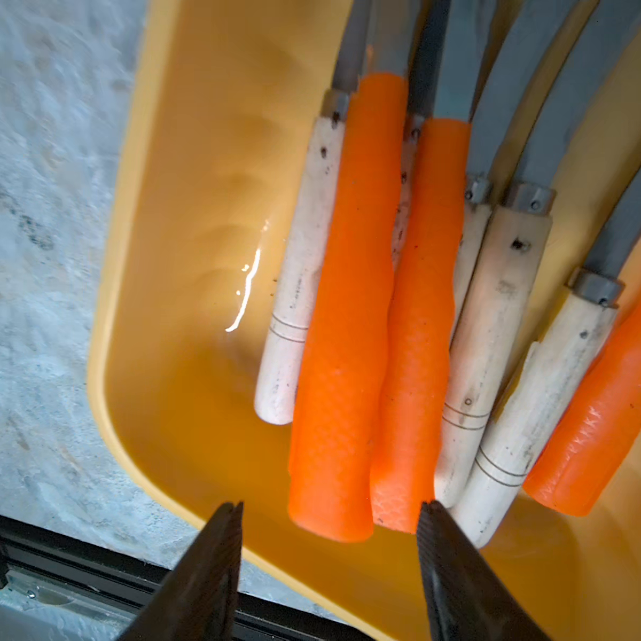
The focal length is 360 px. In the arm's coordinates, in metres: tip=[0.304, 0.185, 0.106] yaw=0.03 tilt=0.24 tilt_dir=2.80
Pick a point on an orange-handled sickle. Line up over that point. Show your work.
Orange-handled sickle: at (407, 444)
Where the gripper would land: (346, 435)
Gap right in the image: about 0.022 m
Gap up in the image: about -0.012 m
Image right, in the arm's axes = (cos(yaw), sin(yaw)) = (cos(0.03), sin(0.03)) = (1.000, 0.030)
Image up, in the arm's axes = (-sin(yaw), cos(yaw)) = (-0.030, 1.000)
Move = gap right * image right + gap up * image up = 0.022 * (1.000, 0.030) + (-0.012) * (-0.030, 1.000) = (0.022, -0.011) m
Goal = tip + move = (0.304, 0.185) + (0.022, -0.011) = (0.326, 0.174) m
Length of the move = sqrt(0.022^2 + (-0.011)^2) = 0.025 m
Lined up before the move (within 0.02 m)? 0.025 >= 0.02, so no
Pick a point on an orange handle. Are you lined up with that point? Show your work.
Orange handle: at (618, 392)
Where the gripper would land: (346, 435)
Gap right in the image: about 0.105 m
Gap up in the image: about 0.001 m
Image right, in the arm's axes = (cos(yaw), sin(yaw)) = (cos(0.03), sin(0.03)) = (1.000, 0.030)
Image up, in the arm's axes = (-sin(yaw), cos(yaw)) = (-0.030, 1.000)
Move = gap right * image right + gap up * image up = 0.105 * (1.000, 0.030) + 0.001 * (-0.030, 1.000) = (0.105, 0.004) m
Goal = tip + move = (0.304, 0.185) + (0.105, 0.004) = (0.409, 0.189) m
Length of the move = sqrt(0.105^2 + 0.004^2) = 0.105 m
Lined up (within 0.02 m)? 0.105 >= 0.02, so no
